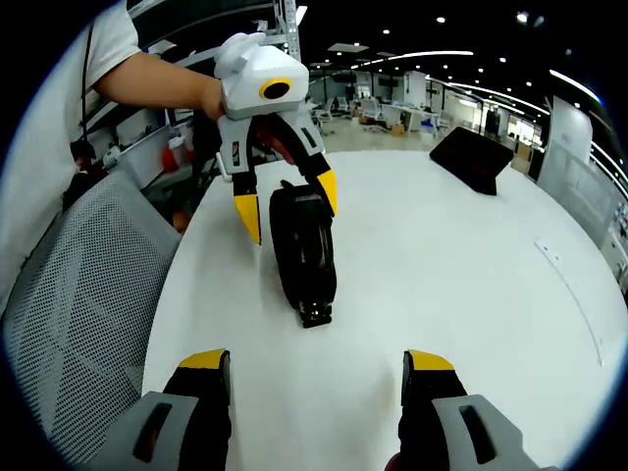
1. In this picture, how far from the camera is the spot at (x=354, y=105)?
roughly 4231 mm
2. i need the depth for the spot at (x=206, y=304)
roughly 184 mm
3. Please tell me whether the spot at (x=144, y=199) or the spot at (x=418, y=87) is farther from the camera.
the spot at (x=418, y=87)
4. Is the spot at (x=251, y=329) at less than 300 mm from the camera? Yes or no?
yes
